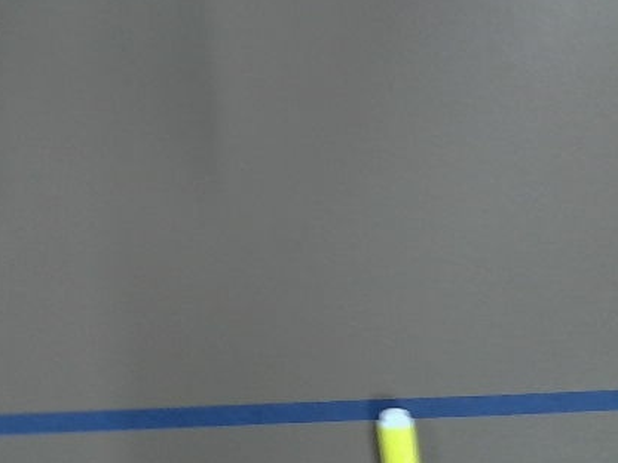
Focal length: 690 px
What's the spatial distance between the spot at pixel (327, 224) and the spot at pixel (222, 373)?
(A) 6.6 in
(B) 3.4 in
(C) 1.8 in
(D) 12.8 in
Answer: (B)
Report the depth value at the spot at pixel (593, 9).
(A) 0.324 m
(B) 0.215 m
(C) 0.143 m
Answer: (A)
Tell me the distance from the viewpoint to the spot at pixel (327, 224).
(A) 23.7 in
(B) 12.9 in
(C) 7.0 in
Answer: (B)
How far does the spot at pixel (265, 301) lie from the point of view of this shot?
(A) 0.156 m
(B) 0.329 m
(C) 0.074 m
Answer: (B)
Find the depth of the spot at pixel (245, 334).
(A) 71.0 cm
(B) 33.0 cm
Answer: (B)
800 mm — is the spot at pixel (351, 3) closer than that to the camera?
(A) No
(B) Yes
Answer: (B)
